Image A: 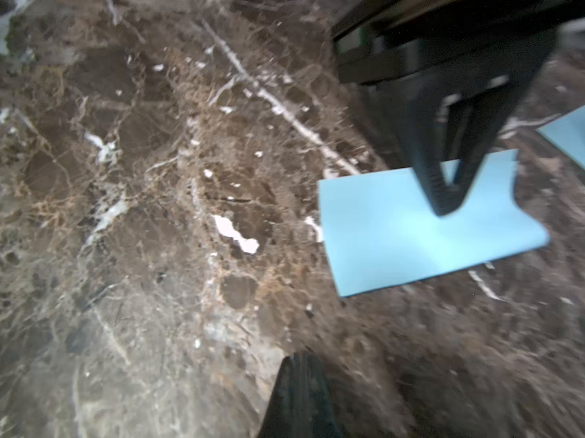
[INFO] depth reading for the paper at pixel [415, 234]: 13.6 cm
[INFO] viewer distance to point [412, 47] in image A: 8.2 cm
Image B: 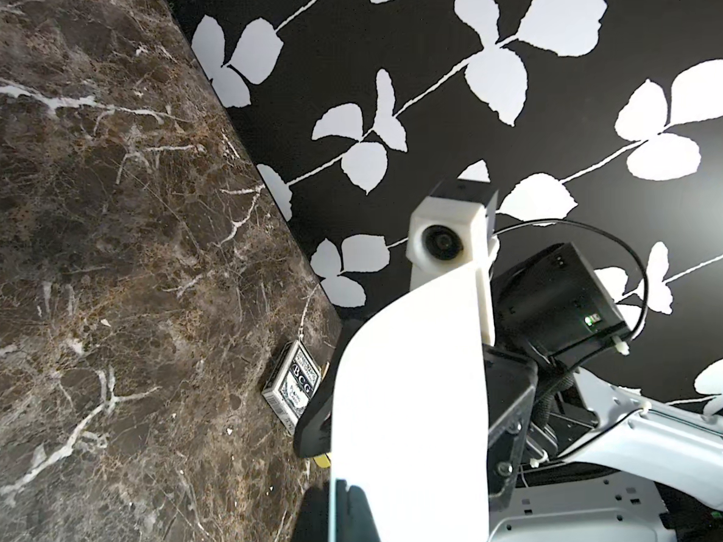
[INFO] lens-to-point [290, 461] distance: 47.5 cm
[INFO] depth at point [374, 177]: 69.7 cm
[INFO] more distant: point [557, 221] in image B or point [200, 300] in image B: point [557, 221] in image B
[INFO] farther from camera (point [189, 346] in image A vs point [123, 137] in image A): point [123, 137] in image A
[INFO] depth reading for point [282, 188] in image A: 14.9 cm
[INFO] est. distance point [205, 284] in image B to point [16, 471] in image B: 23.6 cm
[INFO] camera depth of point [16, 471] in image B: 24.5 cm
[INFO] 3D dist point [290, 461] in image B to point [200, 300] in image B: 20.5 cm
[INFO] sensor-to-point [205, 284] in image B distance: 45.3 cm
